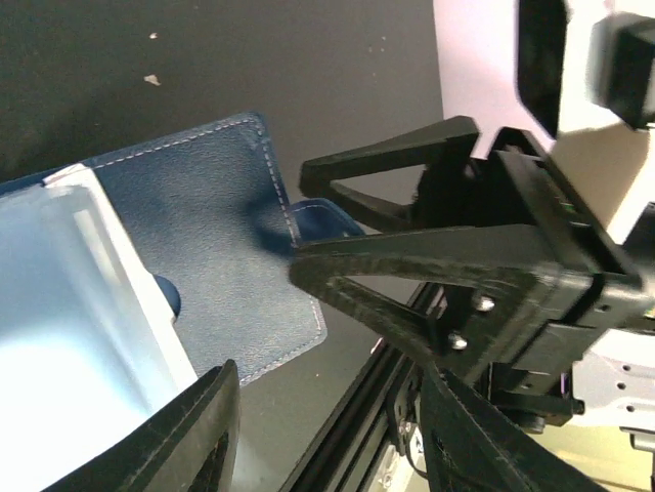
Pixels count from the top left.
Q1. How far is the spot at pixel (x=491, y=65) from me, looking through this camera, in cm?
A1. 58.6 cm

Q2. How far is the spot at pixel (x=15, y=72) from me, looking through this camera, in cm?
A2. 12.0 cm

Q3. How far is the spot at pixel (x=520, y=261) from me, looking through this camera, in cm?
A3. 11.2 cm

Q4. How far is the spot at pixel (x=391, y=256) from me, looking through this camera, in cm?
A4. 12.5 cm

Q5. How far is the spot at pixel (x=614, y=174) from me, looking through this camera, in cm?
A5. 12.9 cm

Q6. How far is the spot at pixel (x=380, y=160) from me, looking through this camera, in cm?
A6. 17.4 cm

